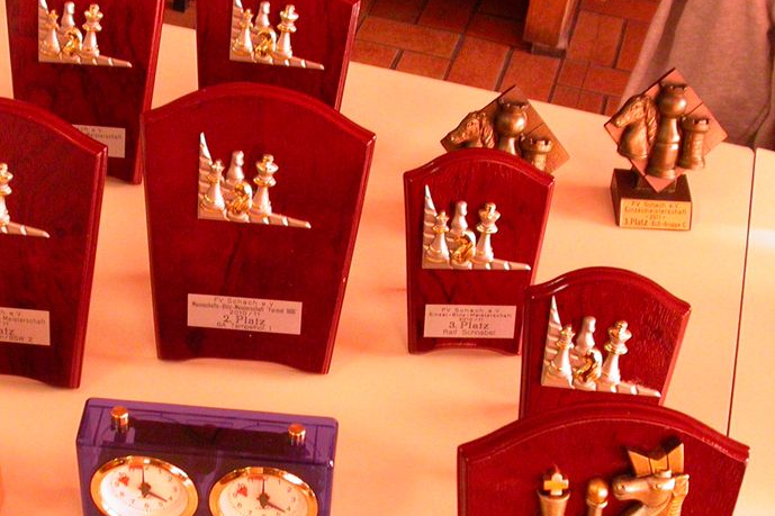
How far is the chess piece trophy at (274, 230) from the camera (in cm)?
107.4
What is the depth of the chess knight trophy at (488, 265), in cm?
110.3
